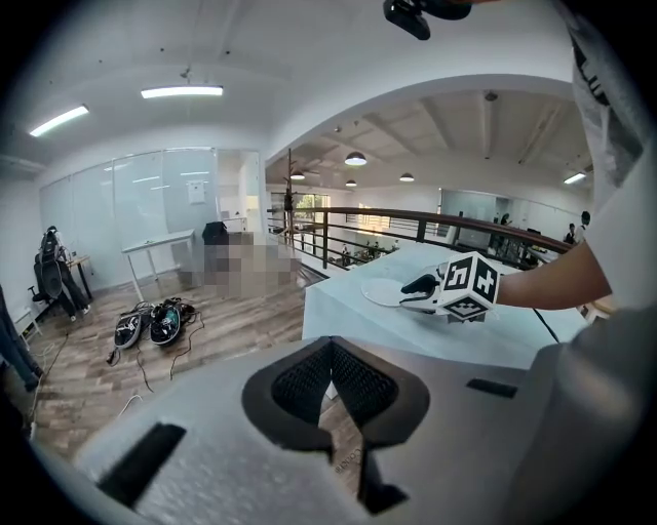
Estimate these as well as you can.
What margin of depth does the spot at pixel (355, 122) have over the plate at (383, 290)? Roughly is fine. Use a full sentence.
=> The front-to-back separation from the plate at (383, 290) back to the spot at pixel (355, 122) is 2.6 m.
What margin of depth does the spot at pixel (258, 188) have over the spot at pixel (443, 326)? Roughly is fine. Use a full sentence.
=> The front-to-back separation from the spot at pixel (443, 326) back to the spot at pixel (258, 188) is 2.8 m.
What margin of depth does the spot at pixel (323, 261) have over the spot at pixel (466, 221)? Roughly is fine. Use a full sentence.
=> The front-to-back separation from the spot at pixel (466, 221) back to the spot at pixel (323, 261) is 1.4 m.
